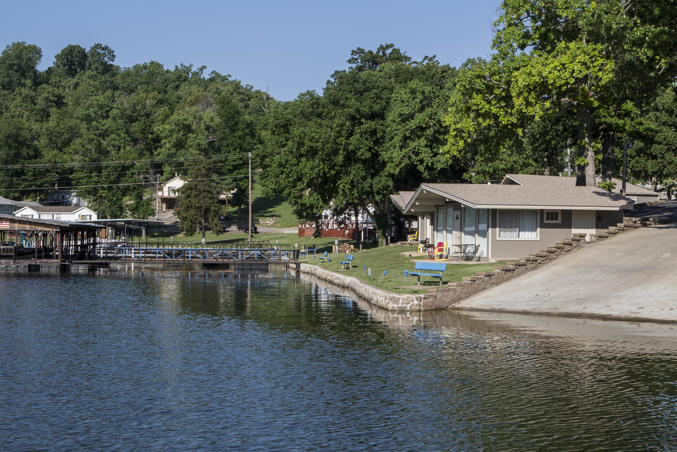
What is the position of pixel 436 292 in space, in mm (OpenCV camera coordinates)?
(4614, 3104, 40324)

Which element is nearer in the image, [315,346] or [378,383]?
[378,383]

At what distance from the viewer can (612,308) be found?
35371 millimetres

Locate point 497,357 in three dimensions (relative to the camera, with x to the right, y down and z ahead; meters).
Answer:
(4.90, 4.05, 26.34)

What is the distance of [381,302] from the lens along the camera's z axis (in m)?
42.3

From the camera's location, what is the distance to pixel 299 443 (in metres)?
17.3

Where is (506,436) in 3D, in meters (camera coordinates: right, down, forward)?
(3.40, 4.26, 17.33)

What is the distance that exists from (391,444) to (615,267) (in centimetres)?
2856

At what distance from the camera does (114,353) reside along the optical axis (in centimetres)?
2972

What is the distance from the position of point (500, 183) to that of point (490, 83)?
10666mm

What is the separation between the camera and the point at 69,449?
17.2m

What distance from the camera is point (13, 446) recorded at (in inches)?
691

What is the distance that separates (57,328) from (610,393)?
79.3ft

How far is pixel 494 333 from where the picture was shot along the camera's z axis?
31.7m

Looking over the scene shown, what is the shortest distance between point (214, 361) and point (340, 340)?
5499mm

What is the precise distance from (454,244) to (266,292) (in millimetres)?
12858

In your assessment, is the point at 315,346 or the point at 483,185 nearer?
the point at 315,346

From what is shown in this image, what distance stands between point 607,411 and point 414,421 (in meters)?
4.40

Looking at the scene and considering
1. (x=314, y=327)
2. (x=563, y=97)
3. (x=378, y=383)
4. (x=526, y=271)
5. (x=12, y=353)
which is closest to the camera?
(x=378, y=383)

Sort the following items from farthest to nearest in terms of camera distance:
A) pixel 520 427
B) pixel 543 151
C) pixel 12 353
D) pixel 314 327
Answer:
1. pixel 543 151
2. pixel 314 327
3. pixel 12 353
4. pixel 520 427

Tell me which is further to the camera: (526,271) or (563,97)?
(563,97)

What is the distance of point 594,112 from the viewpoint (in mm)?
60256

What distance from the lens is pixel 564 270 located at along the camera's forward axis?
144 ft
